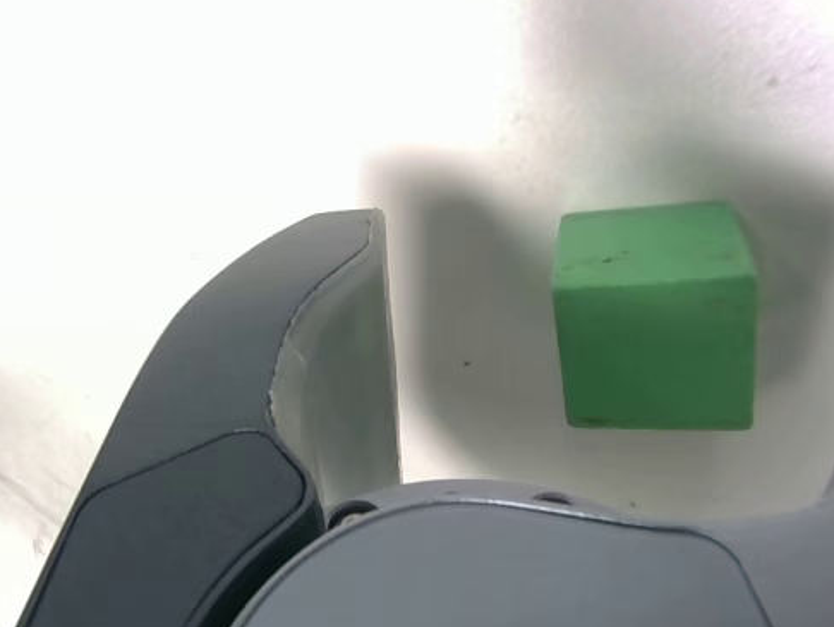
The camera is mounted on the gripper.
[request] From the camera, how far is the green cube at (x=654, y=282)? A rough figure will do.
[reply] 14 cm.
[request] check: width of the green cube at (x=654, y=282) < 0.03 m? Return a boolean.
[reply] False
